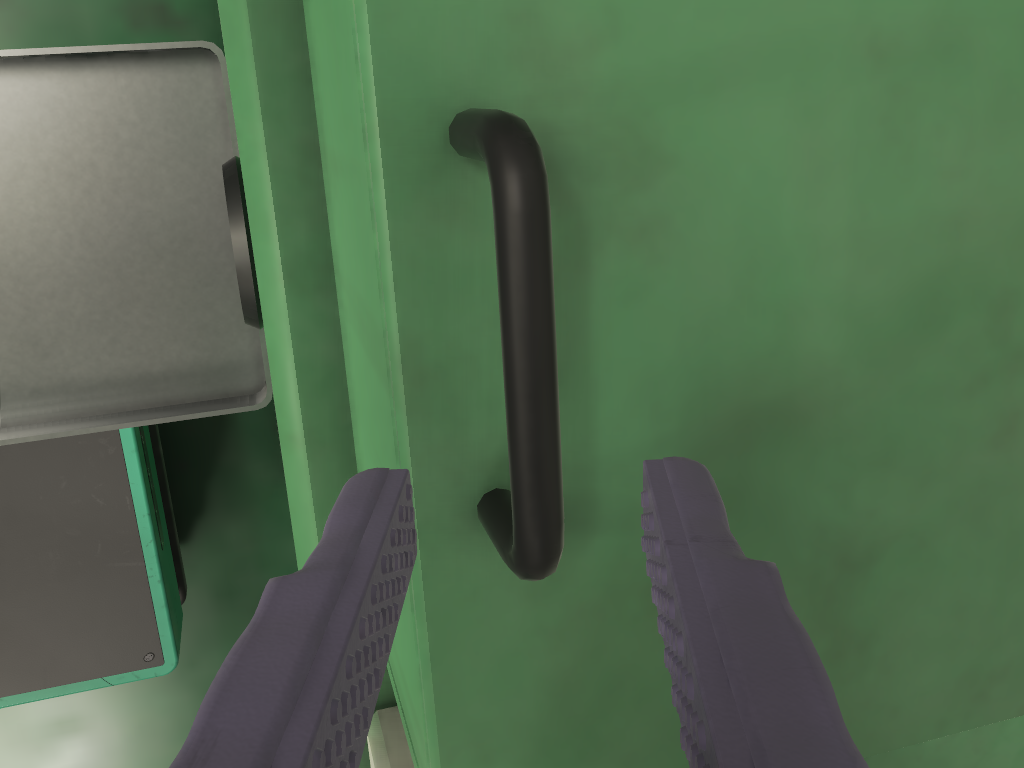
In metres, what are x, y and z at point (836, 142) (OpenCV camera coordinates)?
(0.088, -0.066, 0.258)

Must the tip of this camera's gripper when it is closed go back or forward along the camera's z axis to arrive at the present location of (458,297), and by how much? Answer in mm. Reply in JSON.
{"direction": "forward", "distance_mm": 74}

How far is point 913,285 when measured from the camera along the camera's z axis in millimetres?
278

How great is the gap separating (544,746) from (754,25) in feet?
0.701

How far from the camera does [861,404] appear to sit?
28.5 cm

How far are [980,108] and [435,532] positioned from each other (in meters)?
0.194

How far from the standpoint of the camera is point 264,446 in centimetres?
119.3

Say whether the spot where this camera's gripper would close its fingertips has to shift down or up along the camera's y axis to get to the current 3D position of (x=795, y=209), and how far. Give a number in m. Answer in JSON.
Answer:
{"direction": "up", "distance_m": 0.070}

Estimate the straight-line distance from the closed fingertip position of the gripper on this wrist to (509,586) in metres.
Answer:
0.108

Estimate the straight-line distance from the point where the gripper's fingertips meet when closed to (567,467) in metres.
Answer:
0.097

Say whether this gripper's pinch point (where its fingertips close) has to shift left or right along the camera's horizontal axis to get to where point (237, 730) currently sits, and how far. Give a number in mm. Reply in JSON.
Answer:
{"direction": "left", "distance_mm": 31}

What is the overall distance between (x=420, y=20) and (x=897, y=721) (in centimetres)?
27.5

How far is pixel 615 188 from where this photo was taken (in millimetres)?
244

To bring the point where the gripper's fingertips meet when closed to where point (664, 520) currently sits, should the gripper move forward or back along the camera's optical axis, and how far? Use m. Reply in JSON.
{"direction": "back", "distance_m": 0.027}

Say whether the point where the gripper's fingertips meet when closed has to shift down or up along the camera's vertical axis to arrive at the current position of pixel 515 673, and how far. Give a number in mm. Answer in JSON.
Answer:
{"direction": "down", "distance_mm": 63}

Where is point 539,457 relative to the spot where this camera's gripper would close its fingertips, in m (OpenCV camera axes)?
(0.003, -0.005, 0.042)

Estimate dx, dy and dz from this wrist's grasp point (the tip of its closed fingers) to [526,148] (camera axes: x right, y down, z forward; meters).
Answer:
(0.000, -0.070, 0.026)

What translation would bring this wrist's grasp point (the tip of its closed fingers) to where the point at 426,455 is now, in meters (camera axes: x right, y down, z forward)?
(-0.025, -0.003, 0.084)

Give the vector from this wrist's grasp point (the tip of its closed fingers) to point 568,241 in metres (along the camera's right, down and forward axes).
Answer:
(0.012, -0.058, 0.078)

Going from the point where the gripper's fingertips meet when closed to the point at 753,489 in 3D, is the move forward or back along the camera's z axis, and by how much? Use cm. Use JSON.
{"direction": "forward", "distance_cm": 11.6}
